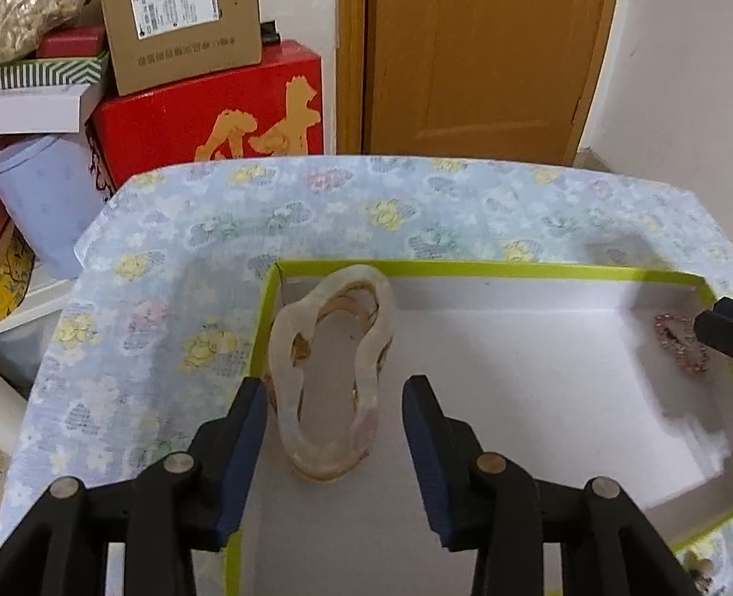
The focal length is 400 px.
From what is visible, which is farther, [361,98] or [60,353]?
[361,98]

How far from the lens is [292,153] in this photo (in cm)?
70.2

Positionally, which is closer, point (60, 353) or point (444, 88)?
point (60, 353)

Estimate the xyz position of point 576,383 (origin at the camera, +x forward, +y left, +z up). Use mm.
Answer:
(184, -110, -45)

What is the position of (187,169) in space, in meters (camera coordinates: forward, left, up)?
(0.292, 0.146, 0.105)

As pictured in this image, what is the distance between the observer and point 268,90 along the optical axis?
585mm

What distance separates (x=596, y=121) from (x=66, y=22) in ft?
5.009

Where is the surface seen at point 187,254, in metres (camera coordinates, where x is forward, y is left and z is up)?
(0.230, 0.112, 0.027)

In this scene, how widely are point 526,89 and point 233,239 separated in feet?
3.461

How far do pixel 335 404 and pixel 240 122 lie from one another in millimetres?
587

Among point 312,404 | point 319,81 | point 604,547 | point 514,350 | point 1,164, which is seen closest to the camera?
point 604,547

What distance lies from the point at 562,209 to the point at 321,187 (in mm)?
190

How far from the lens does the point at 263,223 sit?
0.826 ft

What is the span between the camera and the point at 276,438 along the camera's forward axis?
15.7 cm

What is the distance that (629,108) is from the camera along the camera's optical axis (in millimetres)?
1022

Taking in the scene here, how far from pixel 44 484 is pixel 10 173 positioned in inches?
20.09

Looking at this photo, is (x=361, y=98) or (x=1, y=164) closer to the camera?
(x=1, y=164)

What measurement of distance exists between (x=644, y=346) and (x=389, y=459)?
170 mm

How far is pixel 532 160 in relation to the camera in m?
1.190

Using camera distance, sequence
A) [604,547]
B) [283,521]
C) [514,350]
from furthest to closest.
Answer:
1. [514,350]
2. [283,521]
3. [604,547]

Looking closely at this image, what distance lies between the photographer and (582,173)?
326mm

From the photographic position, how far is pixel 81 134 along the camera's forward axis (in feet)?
1.472

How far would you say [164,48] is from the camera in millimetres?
458
